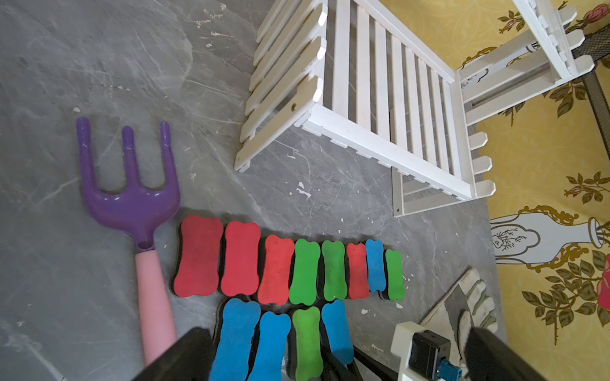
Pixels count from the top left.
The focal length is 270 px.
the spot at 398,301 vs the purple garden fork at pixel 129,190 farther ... spot at 398,301
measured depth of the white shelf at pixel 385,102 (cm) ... 30.9
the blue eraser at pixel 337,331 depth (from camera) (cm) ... 33.4
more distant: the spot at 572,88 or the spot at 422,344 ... spot at 572,88
